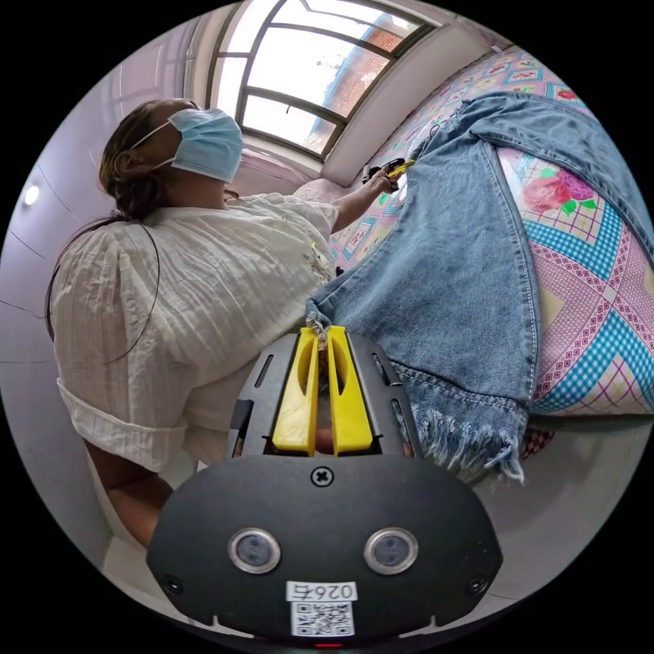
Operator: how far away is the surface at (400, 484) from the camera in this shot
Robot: approximately 4.1 cm
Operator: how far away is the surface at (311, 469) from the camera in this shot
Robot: approximately 4.6 cm
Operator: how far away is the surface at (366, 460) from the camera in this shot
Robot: approximately 4.8 cm
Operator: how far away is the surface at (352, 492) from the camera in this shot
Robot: approximately 4.0 cm
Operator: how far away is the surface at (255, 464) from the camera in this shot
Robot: approximately 4.6 cm
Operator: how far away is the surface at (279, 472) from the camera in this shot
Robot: approximately 4.5 cm
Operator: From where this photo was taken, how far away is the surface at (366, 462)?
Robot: approximately 4.8 cm
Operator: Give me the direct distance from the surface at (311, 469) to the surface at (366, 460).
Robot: approximately 1.6 cm
